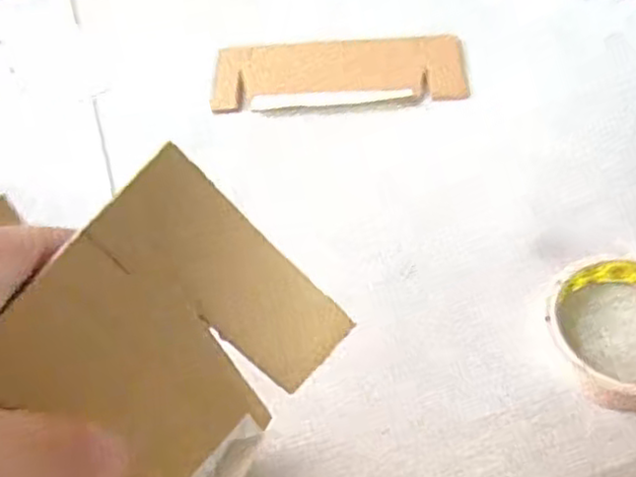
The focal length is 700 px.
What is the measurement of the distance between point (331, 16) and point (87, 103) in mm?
215

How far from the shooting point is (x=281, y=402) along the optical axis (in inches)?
14.50

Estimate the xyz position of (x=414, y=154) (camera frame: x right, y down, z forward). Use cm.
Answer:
(6.8, -5.9, 48.9)

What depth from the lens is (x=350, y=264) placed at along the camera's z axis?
42.9 cm

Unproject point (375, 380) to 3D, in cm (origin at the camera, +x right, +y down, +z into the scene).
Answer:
(3.1, 7.6, 37.3)

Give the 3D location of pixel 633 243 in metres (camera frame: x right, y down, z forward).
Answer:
(0.191, 0.003, 0.416)

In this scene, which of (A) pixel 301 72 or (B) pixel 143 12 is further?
(B) pixel 143 12

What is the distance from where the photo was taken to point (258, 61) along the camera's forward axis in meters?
0.565

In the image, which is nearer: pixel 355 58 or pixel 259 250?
pixel 259 250

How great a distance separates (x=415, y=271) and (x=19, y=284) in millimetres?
289

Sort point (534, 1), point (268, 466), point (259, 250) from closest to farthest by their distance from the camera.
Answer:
point (259, 250) < point (268, 466) < point (534, 1)

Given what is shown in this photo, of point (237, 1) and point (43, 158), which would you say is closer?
point (43, 158)

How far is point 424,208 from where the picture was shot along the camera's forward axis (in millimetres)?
459

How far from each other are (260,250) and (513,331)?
9.30 inches

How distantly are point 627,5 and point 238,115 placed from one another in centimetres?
34.1

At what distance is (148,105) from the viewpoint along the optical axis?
55.5 cm

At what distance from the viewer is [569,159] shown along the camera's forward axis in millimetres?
477

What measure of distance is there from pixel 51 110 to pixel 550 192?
38.5cm

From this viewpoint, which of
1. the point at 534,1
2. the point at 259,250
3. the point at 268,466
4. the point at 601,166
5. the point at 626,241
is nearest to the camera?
the point at 259,250

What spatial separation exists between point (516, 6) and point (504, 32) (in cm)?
3.8

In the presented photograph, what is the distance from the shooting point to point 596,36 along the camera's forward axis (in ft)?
1.830

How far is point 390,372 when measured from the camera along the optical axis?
37.4cm

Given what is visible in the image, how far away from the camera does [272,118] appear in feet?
1.729
